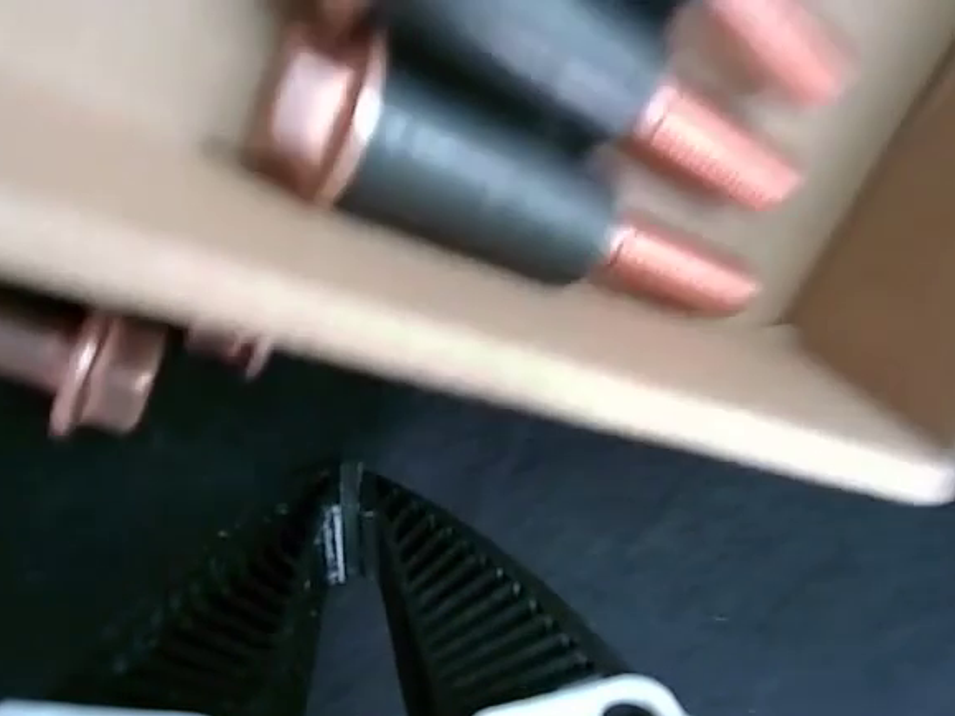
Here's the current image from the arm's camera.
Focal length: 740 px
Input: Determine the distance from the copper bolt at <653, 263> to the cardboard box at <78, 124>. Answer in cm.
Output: Looks like 9.2 cm.
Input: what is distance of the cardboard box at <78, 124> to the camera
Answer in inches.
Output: Its depth is about 4.1 in.
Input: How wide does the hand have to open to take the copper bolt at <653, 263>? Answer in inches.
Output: My estimate is 0.5 in.
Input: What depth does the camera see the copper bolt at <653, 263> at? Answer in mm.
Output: 129 mm or so.
